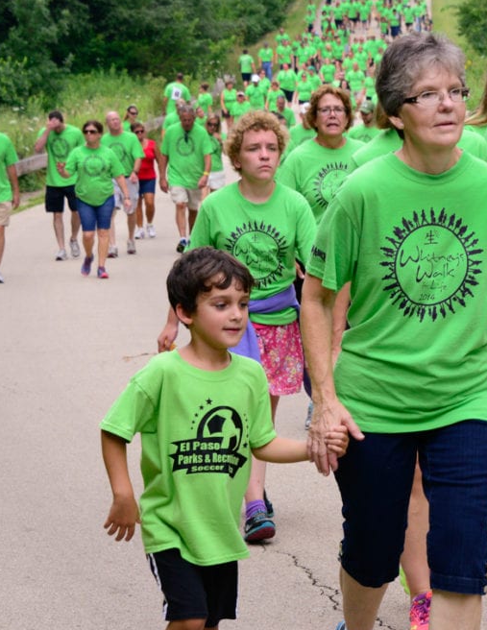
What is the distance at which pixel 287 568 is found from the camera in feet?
22.7

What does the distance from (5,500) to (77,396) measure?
296cm

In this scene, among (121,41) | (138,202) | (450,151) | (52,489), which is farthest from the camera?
(121,41)

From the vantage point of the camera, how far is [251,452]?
4779 millimetres

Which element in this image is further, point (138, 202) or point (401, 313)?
point (138, 202)

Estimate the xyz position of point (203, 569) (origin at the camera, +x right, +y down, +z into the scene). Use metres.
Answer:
(-0.12, 0.76, 4.66)

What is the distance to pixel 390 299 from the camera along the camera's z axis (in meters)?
4.65

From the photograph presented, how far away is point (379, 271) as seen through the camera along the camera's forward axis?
4638 mm

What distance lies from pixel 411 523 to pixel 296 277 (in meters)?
2.62

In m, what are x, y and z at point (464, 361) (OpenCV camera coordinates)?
(0.66, 0.14, 4.66)

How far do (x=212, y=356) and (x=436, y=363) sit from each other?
0.68 m

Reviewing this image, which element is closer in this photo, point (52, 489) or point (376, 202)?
point (376, 202)

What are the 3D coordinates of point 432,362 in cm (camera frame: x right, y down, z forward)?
(56, 14, 462)

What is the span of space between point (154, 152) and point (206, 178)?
11.4ft

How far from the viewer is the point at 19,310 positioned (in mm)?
15805

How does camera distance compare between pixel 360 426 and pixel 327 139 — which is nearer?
pixel 360 426

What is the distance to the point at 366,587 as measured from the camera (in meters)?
4.85

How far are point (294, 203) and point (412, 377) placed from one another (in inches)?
123

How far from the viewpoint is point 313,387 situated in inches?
184

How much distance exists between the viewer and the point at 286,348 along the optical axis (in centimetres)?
794

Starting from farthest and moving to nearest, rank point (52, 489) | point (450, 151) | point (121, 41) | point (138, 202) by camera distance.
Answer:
point (121, 41) > point (138, 202) > point (52, 489) > point (450, 151)

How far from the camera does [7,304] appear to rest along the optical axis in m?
16.2

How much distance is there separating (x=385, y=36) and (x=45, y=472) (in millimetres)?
57000
